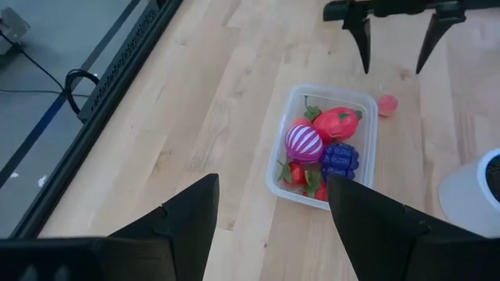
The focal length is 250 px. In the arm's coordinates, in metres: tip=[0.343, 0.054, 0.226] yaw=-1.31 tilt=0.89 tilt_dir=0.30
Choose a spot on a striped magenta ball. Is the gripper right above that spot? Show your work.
Striped magenta ball: pixel (304, 143)
Going straight down, the gripper lands at: (270, 256)
Offset right in the image ≈ 0.047 m
Offset up in the image ≈ 0.127 m
Image right, in the arm's axes = (cos(yaw), sin(yaw)) = (cos(-1.31), sin(-1.31)) = (0.258, -0.966)
Image up, in the arm's axes = (-sin(yaw), cos(yaw)) = (0.966, 0.258)
Move = offset right × image right + offset up × image up = 0.047 × (0.258, -0.966) + 0.127 × (0.966, 0.258) = (0.135, -0.013) m
New position = tip + move = (0.343, 0.054) + (0.135, -0.013) = (0.478, 0.041) m
Distance to move = √(0.135² + (-0.013)²) = 0.136 m
Lined up (within 0.02 m)? 0.136 ≥ 0.02, so no
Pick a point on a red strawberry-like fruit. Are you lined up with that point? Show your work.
Red strawberry-like fruit: pixel (337, 123)
Going straight down, the gripper lands at: (270, 256)
Offset right in the image ≈ 0.096 m
Offset up in the image ≈ 0.158 m
Image right, in the arm's axes = (cos(yaw), sin(yaw)) = (cos(-1.31), sin(-1.31)) = (0.258, -0.966)
Image up, in the arm's axes = (-sin(yaw), cos(yaw)) = (0.966, 0.258)
Move = offset right × image right + offset up × image up = 0.096 × (0.258, -0.966) + 0.158 × (0.966, 0.258) = (0.177, -0.052) m
New position = tip + move = (0.343, 0.054) + (0.177, -0.052) = (0.520, 0.002) m
Distance to move = √(0.177² + (-0.052)²) = 0.184 m
Lined up (within 0.02 m)? 0.184 ≥ 0.02, so no
